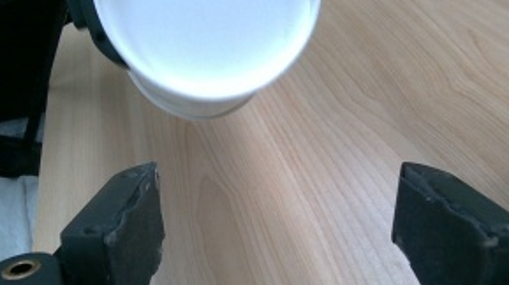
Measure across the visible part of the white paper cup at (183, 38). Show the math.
Real size ≈ 4.9 cm
Edges: (110, 38), (307, 38)
Apparent size = 307 - 110 = 197 px
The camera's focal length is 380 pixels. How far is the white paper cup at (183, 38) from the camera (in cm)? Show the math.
Depth = focal length × real size / apparent size = 380 × 4.9 / 197 = 9.5 cm
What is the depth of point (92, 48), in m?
0.413
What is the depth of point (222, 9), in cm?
9.6
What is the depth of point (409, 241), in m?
0.094
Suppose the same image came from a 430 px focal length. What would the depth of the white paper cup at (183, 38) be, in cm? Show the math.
Depth = focal length × real size / apparent size = 430 × 4.9 / 197 = 10.7 cm
